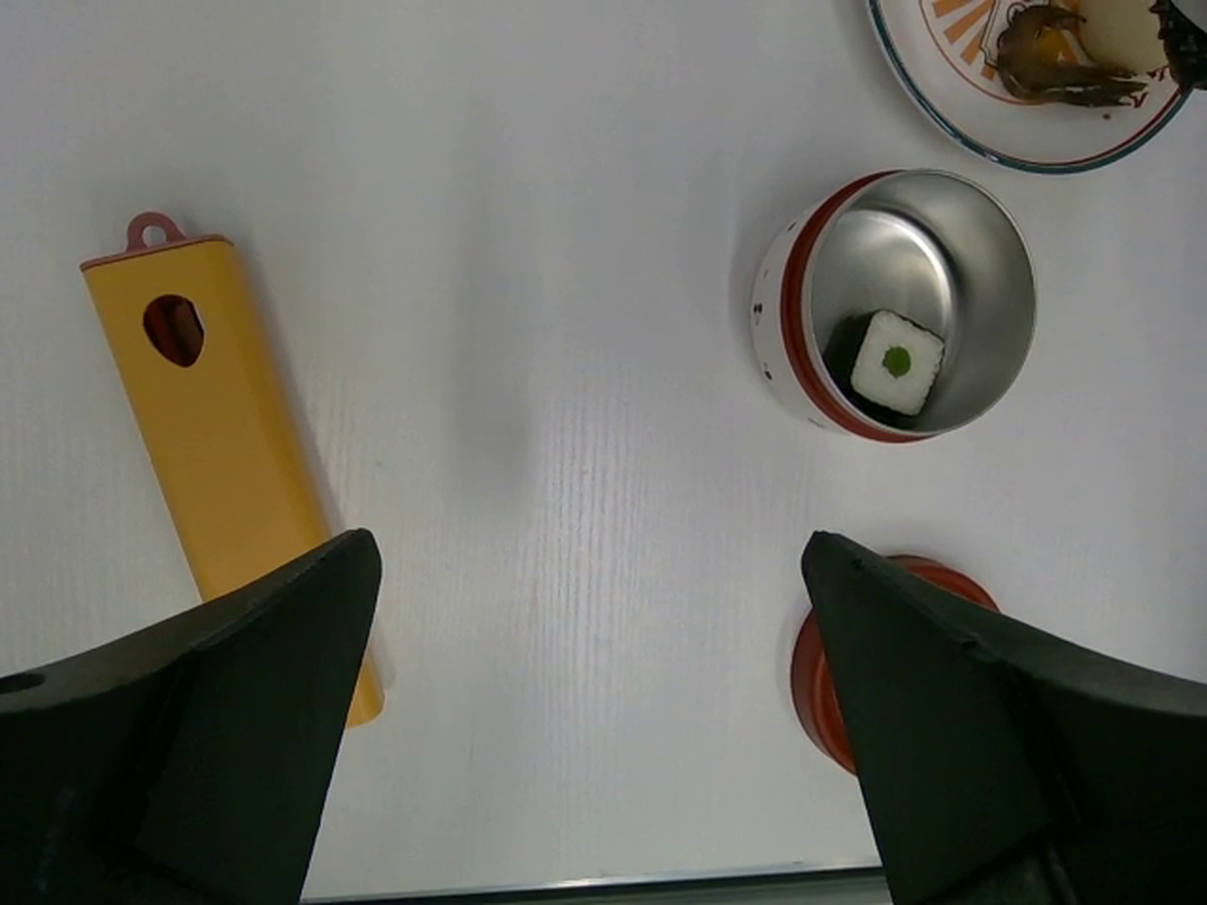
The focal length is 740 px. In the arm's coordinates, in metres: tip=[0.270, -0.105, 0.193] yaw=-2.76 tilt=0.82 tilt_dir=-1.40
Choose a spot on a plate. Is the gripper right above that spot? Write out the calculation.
Plate: at (940, 42)
Going straight down, the gripper lands at: (511, 476)
Gap right in the image ~ 0.202 m
Gap up in the image ~ 0.207 m
Image right, in the arm's axes = (cos(yaw), sin(yaw)) = (cos(-2.76), sin(-2.76)) = (-0.928, -0.372)
Image up, in the arm's axes = (-sin(yaw), cos(yaw)) = (0.372, -0.928)
Move = gap right * image right + gap up * image up = 0.202 * (-0.928, -0.372) + 0.207 * (0.372, -0.928) = (-0.110, -0.267) m
New position = tip + move = (0.270, -0.105) + (-0.110, -0.267) = (0.160, -0.372) m
Length of the move = sqrt((-0.110)**2 + (-0.267)**2) = 0.289 m
Lined up (within 0.02 m)? 0.289 >= 0.02, so no
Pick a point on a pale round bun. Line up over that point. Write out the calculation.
Pale round bun: at (1121, 38)
Going straight down, the gripper lands at: (511, 476)
Gap right in the image ~ 0.286 m
Gap up in the image ~ 0.210 m
Image right, in the arm's axes = (cos(yaw), sin(yaw)) = (cos(-2.76), sin(-2.76)) = (-0.928, -0.372)
Image up, in the arm's axes = (-sin(yaw), cos(yaw)) = (0.372, -0.928)
Move = gap right * image right + gap up * image up = 0.286 * (-0.928, -0.372) + 0.210 * (0.372, -0.928) = (-0.187, -0.301) m
New position = tip + move = (0.270, -0.105) + (-0.187, -0.301) = (0.083, -0.406) m
Length of the move = sqrt((-0.187)**2 + (-0.301)**2) = 0.354 m
Lined up to begin with (within 0.02 m)? 0.354 >= 0.02, so no
